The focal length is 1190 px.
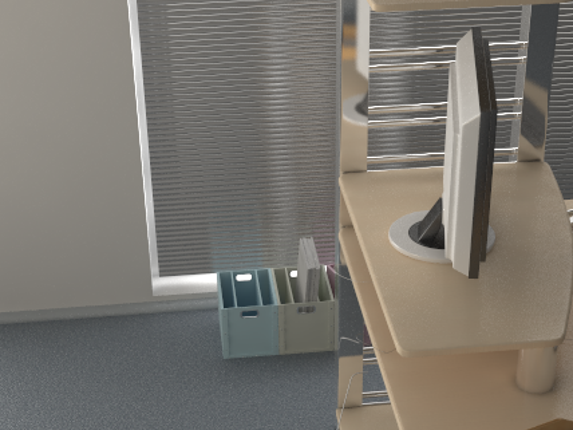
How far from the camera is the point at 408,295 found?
253 cm

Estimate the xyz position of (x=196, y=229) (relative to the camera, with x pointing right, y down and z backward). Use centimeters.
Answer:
(-32, 5, -416)

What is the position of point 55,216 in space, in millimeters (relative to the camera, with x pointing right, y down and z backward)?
(-774, 6, -3992)

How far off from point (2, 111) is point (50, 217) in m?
0.40

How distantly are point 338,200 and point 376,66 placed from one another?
0.37m

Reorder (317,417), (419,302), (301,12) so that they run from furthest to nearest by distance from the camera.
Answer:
(301,12), (317,417), (419,302)

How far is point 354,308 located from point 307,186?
932mm

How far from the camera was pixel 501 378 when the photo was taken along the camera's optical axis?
8.26 feet

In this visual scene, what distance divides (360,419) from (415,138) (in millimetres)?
1133

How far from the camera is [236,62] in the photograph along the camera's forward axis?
3.90 meters

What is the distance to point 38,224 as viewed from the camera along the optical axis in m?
4.00

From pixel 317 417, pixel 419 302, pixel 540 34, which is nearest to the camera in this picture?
pixel 419 302

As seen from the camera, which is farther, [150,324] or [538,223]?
[150,324]

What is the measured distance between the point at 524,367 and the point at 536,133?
842 millimetres

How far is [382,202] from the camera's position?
9.58 ft

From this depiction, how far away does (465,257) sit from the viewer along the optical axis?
8.15 feet

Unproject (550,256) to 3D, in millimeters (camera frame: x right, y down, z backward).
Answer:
(594, 94, -2667)

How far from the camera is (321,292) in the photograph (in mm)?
4110

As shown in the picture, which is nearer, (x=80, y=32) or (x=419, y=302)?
(x=419, y=302)

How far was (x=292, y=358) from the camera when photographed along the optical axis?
390cm

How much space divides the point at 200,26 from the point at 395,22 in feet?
2.07

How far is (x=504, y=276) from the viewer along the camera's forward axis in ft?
8.50

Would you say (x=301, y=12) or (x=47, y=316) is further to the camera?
(x=47, y=316)
